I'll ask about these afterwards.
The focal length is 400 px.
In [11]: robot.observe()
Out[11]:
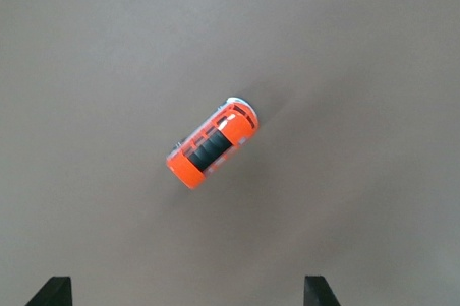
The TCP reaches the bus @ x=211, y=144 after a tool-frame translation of 0.7 centimetres to the right, 2.4 centimetres up and 29.8 centimetres forward.
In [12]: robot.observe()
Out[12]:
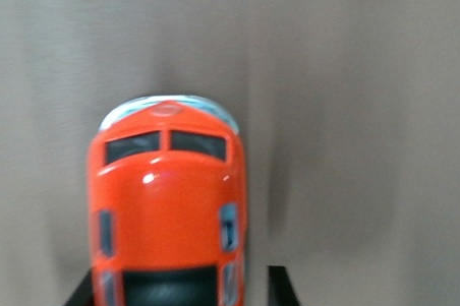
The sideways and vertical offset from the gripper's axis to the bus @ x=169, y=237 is 0.2 centimetres to the left and 3.7 centimetres up.
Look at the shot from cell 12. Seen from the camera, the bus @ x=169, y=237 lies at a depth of 11.3 centimetres.
